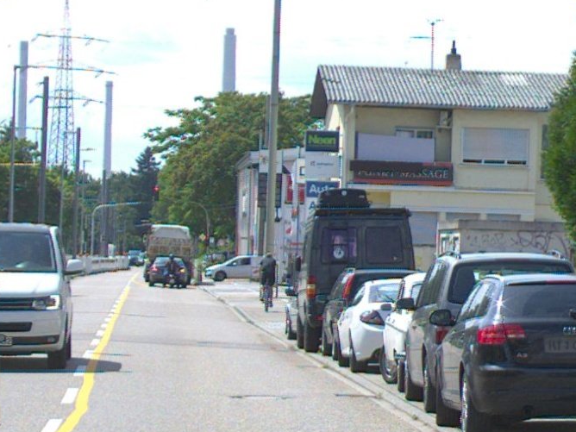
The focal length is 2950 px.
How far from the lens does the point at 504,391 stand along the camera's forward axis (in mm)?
24760

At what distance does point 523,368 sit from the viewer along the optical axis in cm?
2449

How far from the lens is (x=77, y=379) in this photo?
35537 mm

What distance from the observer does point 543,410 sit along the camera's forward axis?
2494cm
